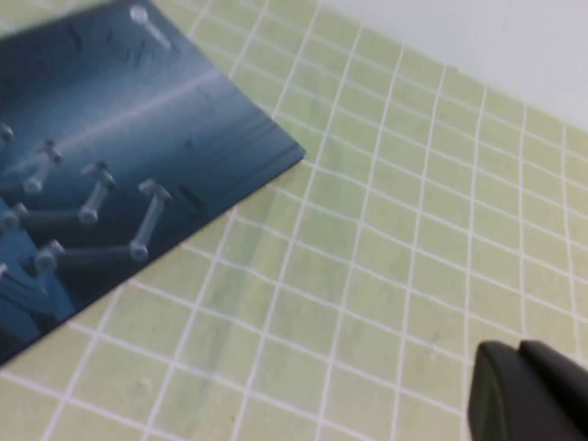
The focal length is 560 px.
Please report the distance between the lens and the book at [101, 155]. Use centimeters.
39 centimeters.
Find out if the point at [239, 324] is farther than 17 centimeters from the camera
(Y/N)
Y.
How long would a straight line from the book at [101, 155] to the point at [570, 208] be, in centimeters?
41 centimeters.
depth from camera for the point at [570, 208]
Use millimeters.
515 millimeters.
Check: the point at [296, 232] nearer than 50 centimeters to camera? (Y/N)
Y.
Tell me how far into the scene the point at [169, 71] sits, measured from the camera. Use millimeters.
443 millimeters.
